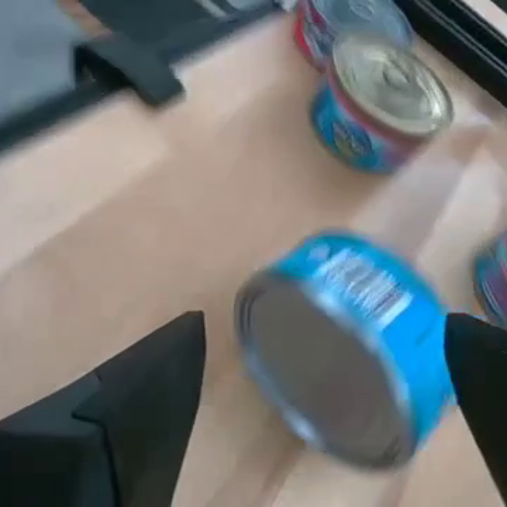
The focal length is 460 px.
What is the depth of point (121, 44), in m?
0.253
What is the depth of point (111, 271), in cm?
19.5
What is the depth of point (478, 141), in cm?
37.0
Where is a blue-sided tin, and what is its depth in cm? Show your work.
Pixel: (340, 311)
Opposite edges: (284, 258), (423, 439)
Apparent size = √((423 − 284)² + (439 − 258)²) = 228 px
Actual size ≈ 6.9 cm
Distance = focal length × actual size ÷ apparent size = 460 × 6.9 ÷ 228 = 13.9 cm
